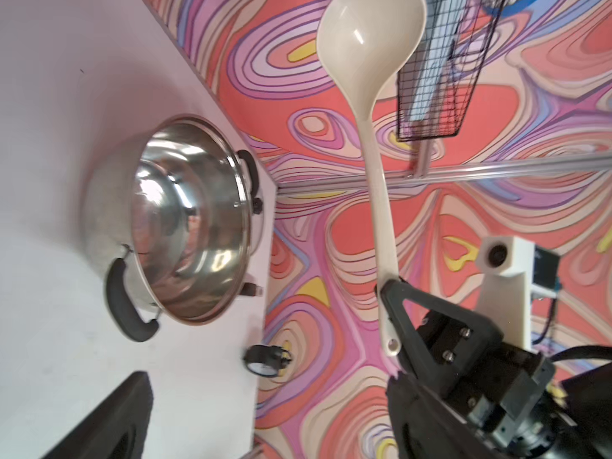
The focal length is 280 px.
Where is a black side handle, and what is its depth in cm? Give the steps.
Location: (132, 325)
Endpoints: (108, 270), (146, 340)
Span in pixels = sqrt((146 - 108)^2 + (340 - 270)^2) = 80 px
Actual span ≈ 7.4 cm
Depth = focal length * actual span / span in pixels = 280 * 7.4 / 80 = 25.9 cm
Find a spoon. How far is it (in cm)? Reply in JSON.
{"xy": [372, 22], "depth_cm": 24.5}
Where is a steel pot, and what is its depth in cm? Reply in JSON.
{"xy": [169, 200], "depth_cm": 47.9}
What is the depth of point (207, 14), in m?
0.50
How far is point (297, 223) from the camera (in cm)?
96.7
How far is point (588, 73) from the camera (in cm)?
50.2
